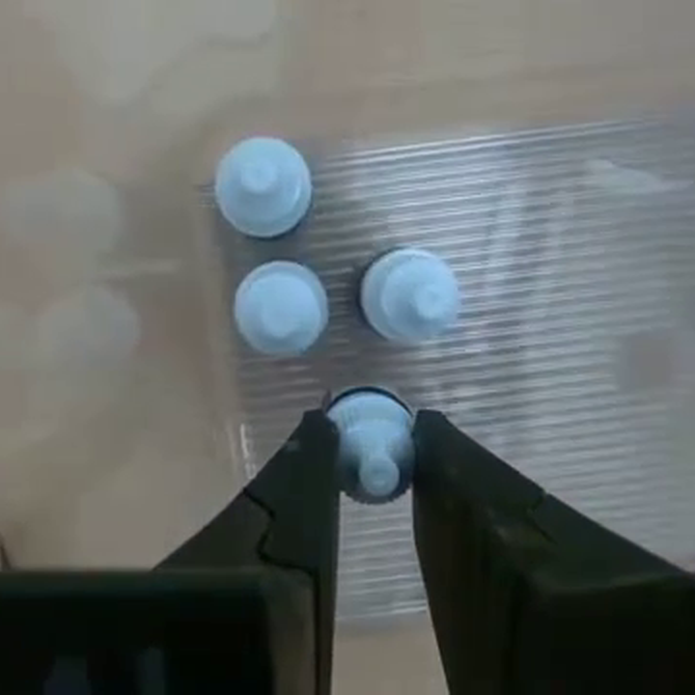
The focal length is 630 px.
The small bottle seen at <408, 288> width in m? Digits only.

0.021

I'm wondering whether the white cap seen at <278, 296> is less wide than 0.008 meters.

nope

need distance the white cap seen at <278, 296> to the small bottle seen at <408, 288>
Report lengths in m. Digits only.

0.027

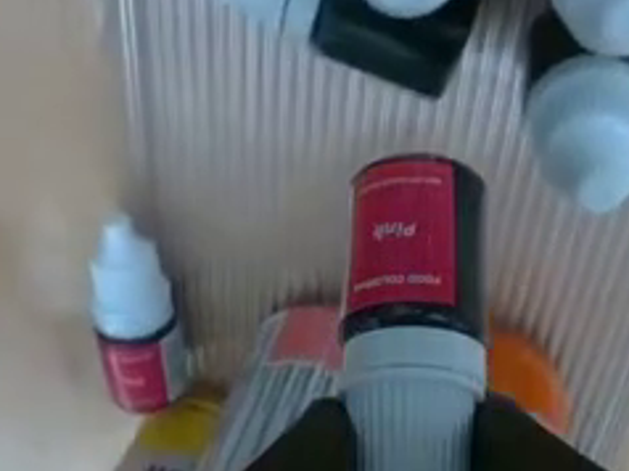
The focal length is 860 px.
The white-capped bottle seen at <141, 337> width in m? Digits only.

0.018

